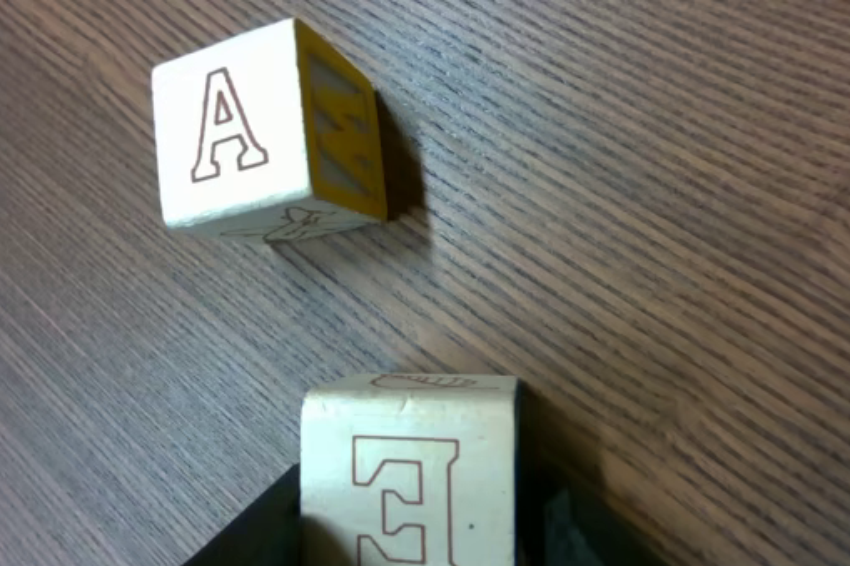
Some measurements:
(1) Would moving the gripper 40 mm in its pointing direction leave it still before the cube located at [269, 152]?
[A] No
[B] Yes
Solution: A
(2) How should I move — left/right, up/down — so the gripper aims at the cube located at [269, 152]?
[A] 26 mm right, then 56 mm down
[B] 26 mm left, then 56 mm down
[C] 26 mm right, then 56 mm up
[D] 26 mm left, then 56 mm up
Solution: D
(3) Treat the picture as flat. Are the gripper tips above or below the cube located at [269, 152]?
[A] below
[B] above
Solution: A
